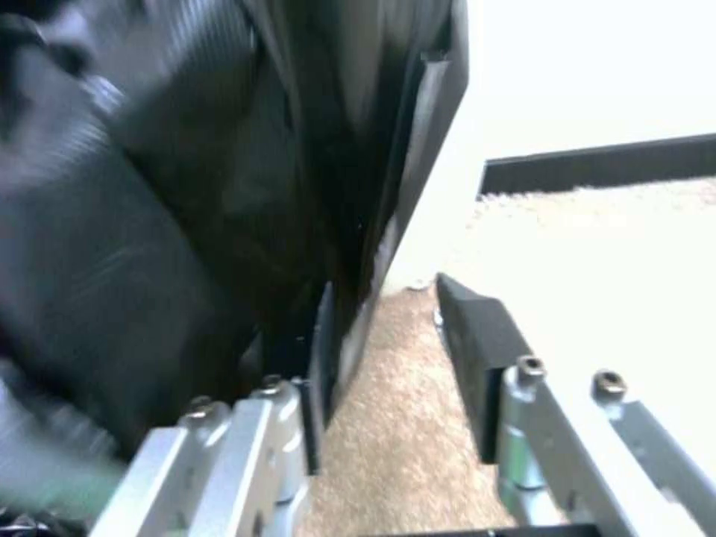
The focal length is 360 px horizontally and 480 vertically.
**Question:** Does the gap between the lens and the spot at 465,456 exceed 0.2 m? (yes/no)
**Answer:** Yes

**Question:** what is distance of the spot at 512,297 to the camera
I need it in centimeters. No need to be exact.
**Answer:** 45

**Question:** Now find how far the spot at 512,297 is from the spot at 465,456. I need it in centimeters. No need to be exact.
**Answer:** 17

